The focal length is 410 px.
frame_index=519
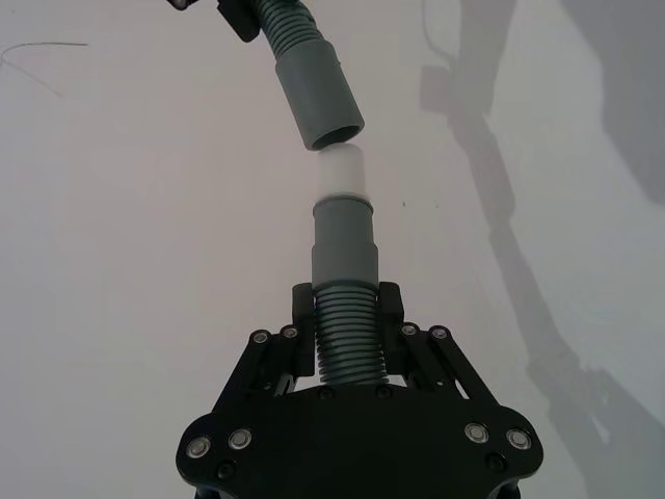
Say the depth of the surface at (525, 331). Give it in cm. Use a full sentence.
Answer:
The surface at (525, 331) has a depth from the camera of 19.1 centimetres.
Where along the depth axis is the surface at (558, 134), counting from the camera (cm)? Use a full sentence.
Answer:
The surface at (558, 134) has a depth from the camera of 16.7 centimetres.
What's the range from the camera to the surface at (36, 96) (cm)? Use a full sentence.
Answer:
In camera coordinates, the surface at (36, 96) has a depth of 37.5 centimetres.
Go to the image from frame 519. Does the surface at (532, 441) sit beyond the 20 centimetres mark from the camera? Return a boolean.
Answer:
False
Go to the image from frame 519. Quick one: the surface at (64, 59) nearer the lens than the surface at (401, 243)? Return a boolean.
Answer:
False
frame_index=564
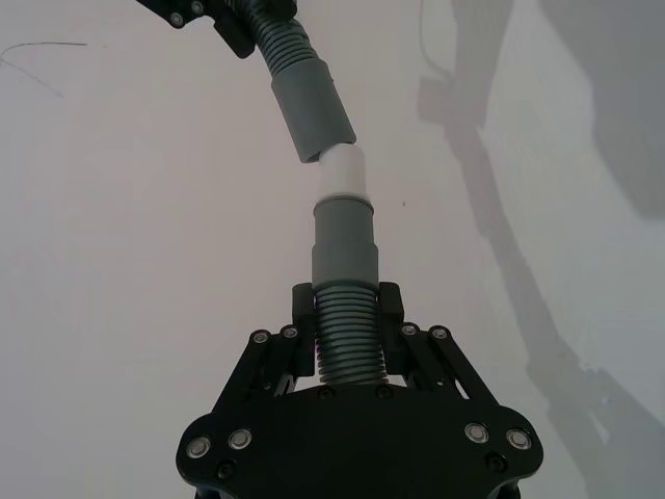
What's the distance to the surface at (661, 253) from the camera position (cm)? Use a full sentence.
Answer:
The z-distance from the camera to the surface at (661, 253) is 14.6 centimetres.
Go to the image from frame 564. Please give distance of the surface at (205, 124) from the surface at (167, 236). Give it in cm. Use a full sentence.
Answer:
From the surface at (205, 124) to the surface at (167, 236) it is 10.6 centimetres.
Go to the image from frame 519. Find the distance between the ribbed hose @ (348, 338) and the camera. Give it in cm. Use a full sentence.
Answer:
The estimated depth of the ribbed hose @ (348, 338) from the camera is 14.3 centimetres.
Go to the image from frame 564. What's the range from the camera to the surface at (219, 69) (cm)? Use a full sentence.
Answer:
From the lens, the surface at (219, 69) is about 33.2 centimetres away.
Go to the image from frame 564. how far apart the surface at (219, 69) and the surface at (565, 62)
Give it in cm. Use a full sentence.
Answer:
A string stretched from the surface at (219, 69) to the surface at (565, 62) would measure 26.1 centimetres.
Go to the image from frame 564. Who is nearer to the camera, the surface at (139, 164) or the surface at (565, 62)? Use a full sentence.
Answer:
Of the surface at (139, 164) and the surface at (565, 62), the camera is closer to the surface at (565, 62).
